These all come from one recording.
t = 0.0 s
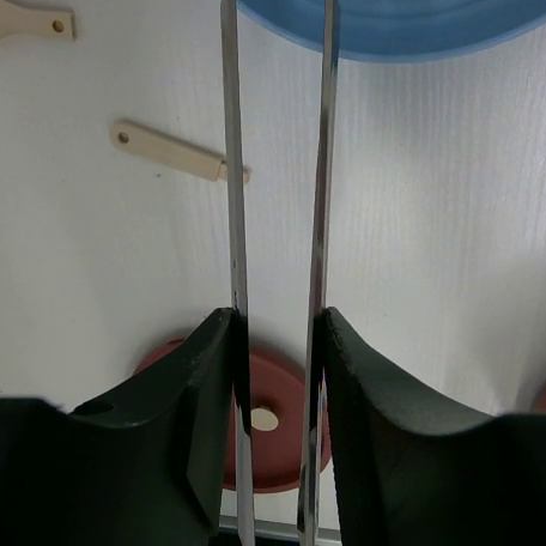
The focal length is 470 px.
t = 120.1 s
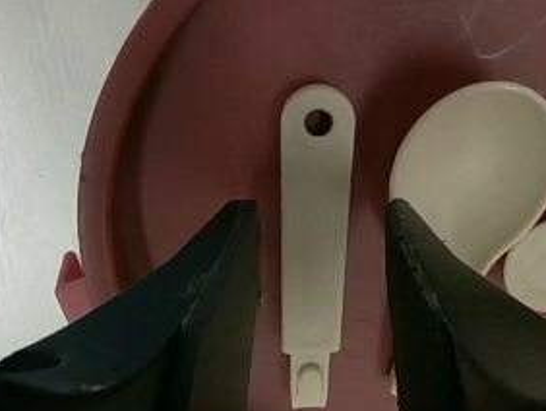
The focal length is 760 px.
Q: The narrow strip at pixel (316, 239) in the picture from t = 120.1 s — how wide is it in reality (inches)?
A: 0.5 inches
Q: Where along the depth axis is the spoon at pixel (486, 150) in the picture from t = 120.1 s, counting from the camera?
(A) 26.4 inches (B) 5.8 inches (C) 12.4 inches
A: (B)
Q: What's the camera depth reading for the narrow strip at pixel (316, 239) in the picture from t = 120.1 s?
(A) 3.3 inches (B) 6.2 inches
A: (B)
